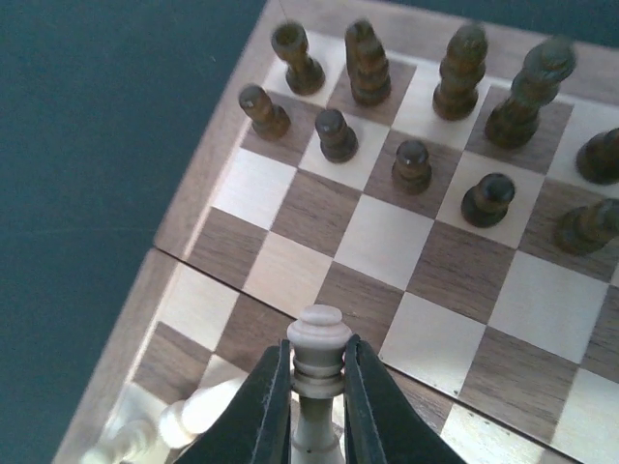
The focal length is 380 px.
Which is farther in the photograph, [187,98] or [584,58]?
[187,98]

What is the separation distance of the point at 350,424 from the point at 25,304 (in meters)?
0.23

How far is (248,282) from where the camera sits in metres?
0.16

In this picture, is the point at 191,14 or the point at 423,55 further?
the point at 191,14

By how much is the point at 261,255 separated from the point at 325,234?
29mm

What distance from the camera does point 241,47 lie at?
8.42 inches

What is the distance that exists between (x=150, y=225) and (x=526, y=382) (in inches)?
7.45

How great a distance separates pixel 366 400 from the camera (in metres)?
0.06

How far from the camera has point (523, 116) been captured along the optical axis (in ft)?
0.42

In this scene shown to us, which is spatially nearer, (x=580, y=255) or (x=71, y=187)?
(x=580, y=255)

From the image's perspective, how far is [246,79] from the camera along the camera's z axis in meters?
0.18

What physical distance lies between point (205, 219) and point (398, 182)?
0.283 ft

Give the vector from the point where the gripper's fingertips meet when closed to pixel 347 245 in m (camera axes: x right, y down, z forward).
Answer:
(0.014, -0.028, 0.057)

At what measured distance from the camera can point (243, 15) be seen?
0.22 m

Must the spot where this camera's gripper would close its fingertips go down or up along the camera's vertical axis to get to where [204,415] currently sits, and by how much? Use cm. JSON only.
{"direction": "down", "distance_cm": 3.5}

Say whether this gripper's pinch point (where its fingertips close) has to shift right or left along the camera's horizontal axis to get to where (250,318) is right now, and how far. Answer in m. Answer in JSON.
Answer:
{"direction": "left", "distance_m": 0.026}

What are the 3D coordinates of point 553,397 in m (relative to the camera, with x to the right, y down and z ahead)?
(0.083, 0.055, 0.125)

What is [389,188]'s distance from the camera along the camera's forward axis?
153 mm

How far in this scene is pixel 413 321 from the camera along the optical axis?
14.1cm

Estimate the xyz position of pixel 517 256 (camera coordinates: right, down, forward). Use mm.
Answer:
(77, 9, 136)

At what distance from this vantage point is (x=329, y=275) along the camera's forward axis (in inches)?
6.01

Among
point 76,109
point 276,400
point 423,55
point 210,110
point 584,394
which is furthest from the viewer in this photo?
point 76,109

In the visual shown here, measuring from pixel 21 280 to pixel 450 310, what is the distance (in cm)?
24.2

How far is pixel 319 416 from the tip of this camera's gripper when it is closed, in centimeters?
1.3

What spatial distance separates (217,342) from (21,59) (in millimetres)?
254

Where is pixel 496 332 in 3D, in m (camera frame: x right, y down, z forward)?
(0.068, 0.035, 0.133)

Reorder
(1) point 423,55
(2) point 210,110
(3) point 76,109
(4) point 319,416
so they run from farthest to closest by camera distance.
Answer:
(3) point 76,109 > (2) point 210,110 > (1) point 423,55 > (4) point 319,416
